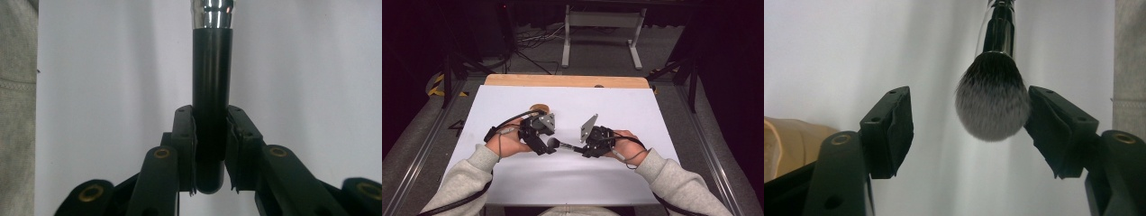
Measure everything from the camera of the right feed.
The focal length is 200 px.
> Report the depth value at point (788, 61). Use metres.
0.215 metres
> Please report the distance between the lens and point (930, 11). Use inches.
8.8 inches
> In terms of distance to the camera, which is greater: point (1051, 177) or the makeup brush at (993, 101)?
Point (1051, 177)
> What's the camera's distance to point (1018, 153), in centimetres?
19.8 centimetres
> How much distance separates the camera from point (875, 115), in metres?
0.077 metres
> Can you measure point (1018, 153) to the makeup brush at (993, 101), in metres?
0.124 metres
